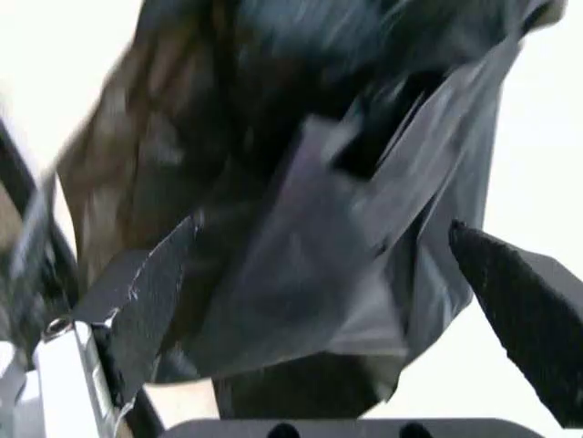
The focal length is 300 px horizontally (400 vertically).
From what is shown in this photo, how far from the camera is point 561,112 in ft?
0.830

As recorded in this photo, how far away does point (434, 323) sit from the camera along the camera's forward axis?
28.7 cm

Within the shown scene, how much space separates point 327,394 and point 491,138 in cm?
23.3

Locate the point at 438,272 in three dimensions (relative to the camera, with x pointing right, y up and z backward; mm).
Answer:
(140, -37, -274)

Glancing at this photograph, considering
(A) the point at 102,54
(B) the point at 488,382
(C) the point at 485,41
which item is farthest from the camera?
(A) the point at 102,54

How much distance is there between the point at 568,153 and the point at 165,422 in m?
0.522

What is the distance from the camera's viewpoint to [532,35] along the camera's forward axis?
253 mm

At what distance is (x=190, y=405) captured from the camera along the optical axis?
0.402m

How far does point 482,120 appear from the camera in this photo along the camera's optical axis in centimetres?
25.6

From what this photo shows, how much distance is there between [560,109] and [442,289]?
0.152 meters

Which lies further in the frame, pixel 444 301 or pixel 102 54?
pixel 102 54

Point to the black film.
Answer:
(301, 227)

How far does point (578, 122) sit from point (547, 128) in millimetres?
22

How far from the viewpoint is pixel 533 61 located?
0.835 ft

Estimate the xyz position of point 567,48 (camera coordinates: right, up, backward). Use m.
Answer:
(0.235, 0.107, -0.248)

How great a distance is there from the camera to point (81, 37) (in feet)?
1.262

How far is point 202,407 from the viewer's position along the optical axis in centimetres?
39.6

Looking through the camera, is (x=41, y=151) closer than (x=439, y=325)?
No
